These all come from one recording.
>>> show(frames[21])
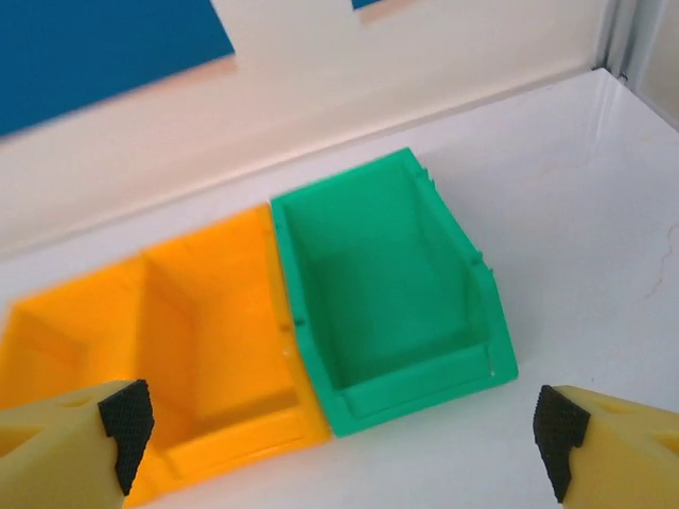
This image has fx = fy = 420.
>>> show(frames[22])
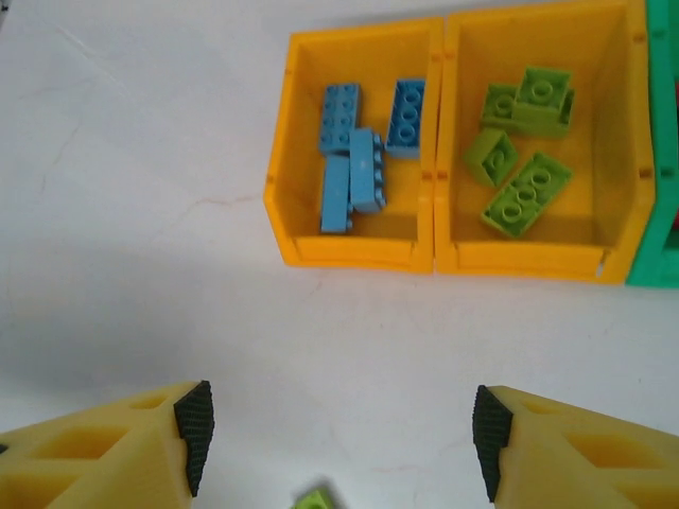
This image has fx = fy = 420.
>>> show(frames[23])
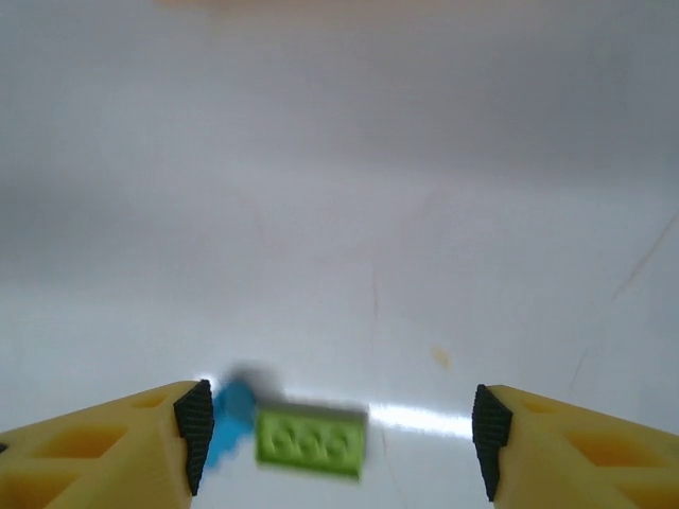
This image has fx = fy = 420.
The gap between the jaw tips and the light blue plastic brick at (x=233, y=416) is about 155mm.
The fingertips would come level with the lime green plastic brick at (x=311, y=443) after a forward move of 97mm.
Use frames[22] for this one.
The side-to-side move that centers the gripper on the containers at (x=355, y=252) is 10mm to the right.
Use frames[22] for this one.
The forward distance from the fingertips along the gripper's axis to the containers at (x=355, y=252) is 214mm.
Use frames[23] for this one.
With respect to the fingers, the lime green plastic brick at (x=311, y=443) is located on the left.
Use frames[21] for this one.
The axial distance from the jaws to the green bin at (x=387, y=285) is 233mm.
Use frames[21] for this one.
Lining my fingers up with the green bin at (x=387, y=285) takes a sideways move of 39mm to the right.
